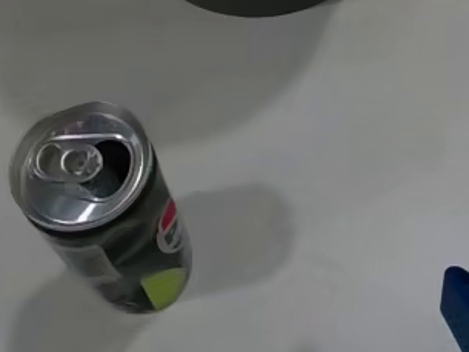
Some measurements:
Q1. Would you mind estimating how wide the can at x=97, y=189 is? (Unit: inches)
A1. Around 1.8 inches across.

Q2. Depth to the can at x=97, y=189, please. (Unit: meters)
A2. That's 0.211 meters.

